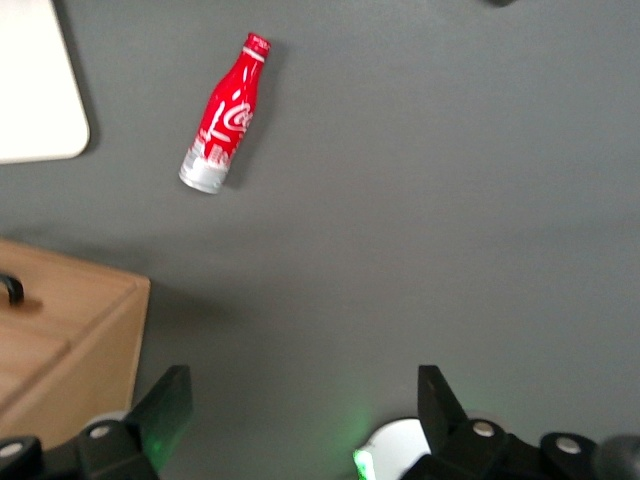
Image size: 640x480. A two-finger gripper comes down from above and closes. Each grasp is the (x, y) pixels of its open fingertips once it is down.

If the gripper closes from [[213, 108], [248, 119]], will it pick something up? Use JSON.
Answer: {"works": false, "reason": "too_narrow"}

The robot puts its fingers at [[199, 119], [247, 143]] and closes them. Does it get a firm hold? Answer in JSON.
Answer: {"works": true}

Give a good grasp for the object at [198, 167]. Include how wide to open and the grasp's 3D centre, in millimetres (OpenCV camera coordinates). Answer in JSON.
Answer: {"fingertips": [[202, 100], [257, 129]], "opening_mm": 72, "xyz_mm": [-113, -150, 461]}

